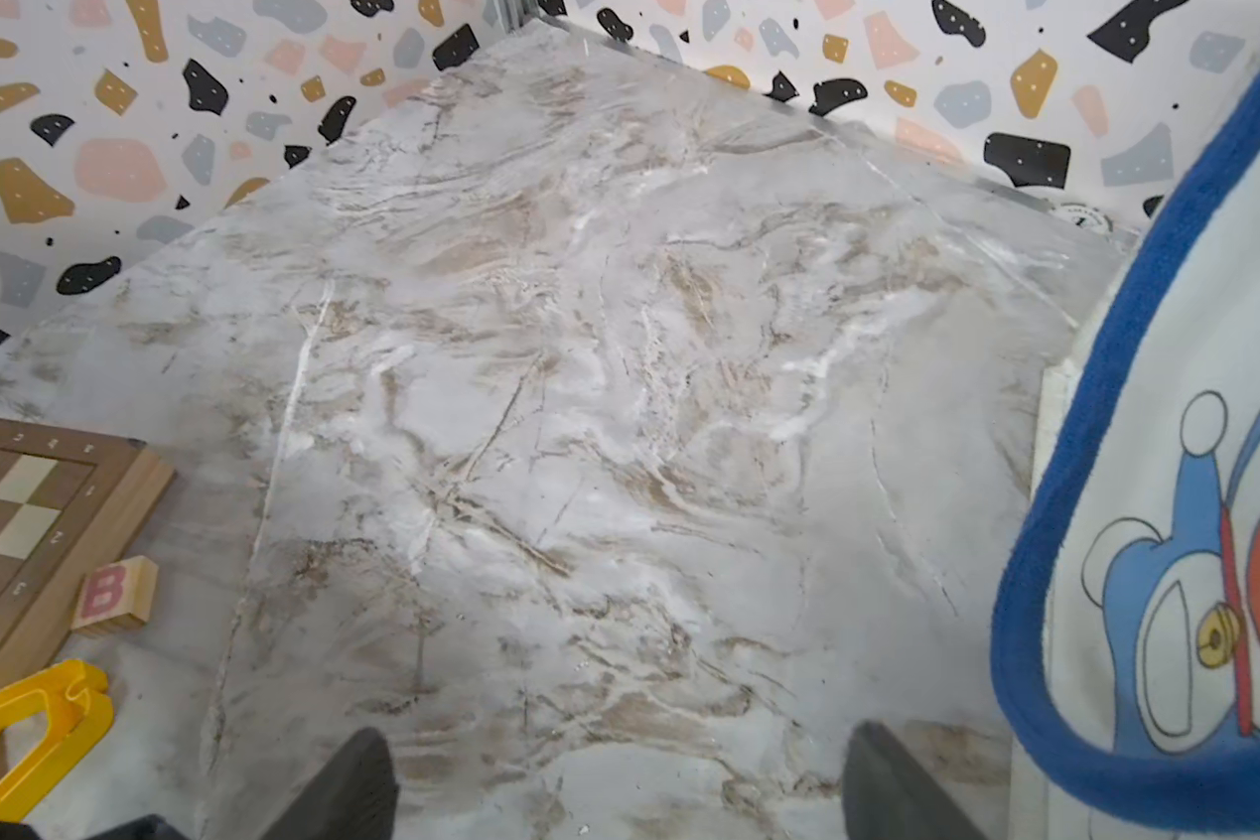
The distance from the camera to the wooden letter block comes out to 33.3 cm.
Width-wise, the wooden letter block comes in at 3.7 cm.
